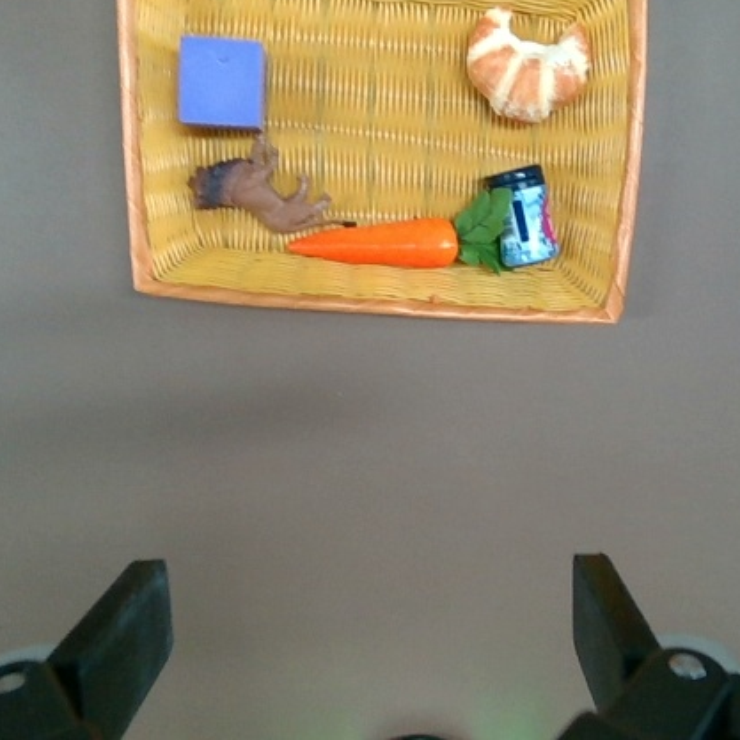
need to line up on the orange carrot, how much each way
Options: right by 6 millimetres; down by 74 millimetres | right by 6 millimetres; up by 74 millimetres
right by 6 millimetres; up by 74 millimetres
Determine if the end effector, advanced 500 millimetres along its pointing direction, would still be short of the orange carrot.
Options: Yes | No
No
